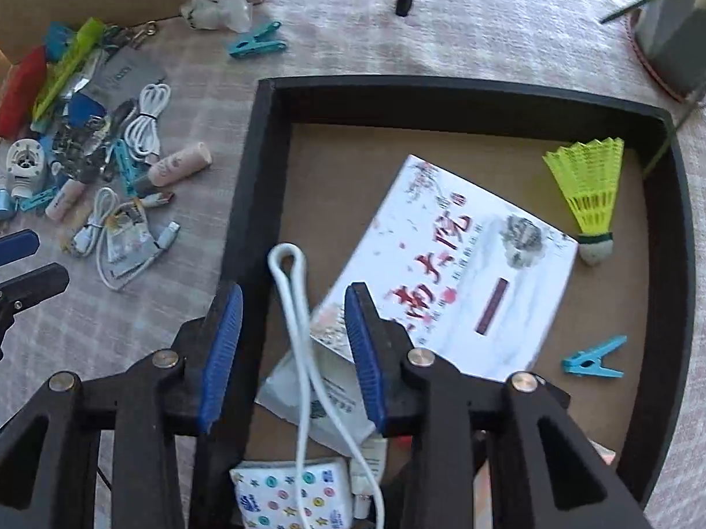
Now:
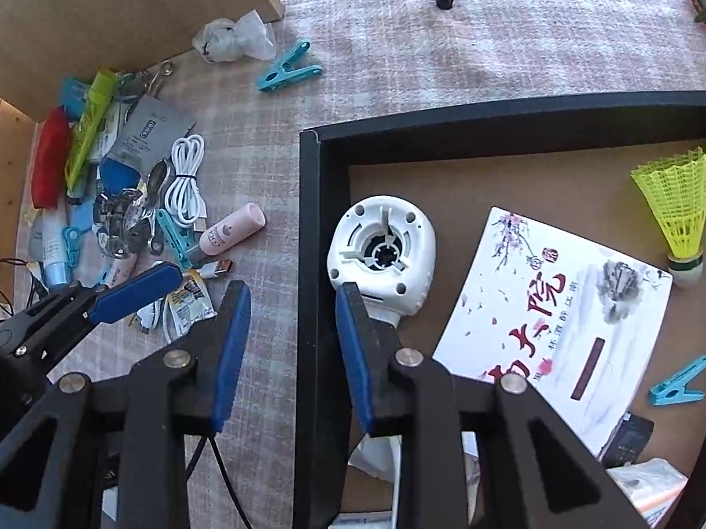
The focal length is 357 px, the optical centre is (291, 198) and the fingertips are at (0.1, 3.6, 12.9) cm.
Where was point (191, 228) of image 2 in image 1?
[143, 161]
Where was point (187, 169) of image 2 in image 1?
[151, 110]
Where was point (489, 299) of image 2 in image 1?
[399, 226]
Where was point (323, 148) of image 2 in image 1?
[275, 95]
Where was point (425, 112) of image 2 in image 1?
[365, 75]
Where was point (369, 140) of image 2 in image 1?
[315, 96]
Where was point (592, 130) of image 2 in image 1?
[512, 116]
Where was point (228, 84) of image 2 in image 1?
[203, 47]
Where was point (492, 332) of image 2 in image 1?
[399, 254]
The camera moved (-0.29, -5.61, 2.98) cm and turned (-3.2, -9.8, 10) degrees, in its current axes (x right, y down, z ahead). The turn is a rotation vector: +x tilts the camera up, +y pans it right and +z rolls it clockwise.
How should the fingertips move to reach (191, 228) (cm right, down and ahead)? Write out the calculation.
Same point in image 1: (143, 161)
Lens distortion: small
Without the rotation = (143, 161) rotated by (3.2, 9.8, -10) degrees = (204, 163)
Shift in y = 163 - 228 = -65 px
Pixels from centre = 163 - 198 = -35 px
Depth = (focal length · move down - pixels from centre · move ahead) / shift = (357 · (-5.61) - (-35) · 2.98) / (-65) = (-2002.77 - (-104.3)) / (-65) = -1898.47 / (-65) = 29.2 cm
Right of the camera ≈ -8.4 cm
Down from the camera ≈ 2.5 cm
Offset = (right, down, depth) - fingertips = (-8.4, 2.5, 29.2) - (0.1, 3.6, 12.9) = (-8.5, -1.1, 16.3) cm
Is that point where the fingertips would close? no
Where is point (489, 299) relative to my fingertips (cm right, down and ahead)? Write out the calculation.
Same point in image 1: (399, 226)
Lens distortion: too large to triangulate
Depth ≈ 14.7 cm
Right of the camera ≈ 9.5 cm
Down from the camera ≈ 4.8 cm
Offset = (right, down, depth) - fingertips = (9.5, 4.8, 14.7) - (0.1, 3.6, 12.9) = (9.4, 1.2, 1.8) cm
Is that point where the fingertips would close? no
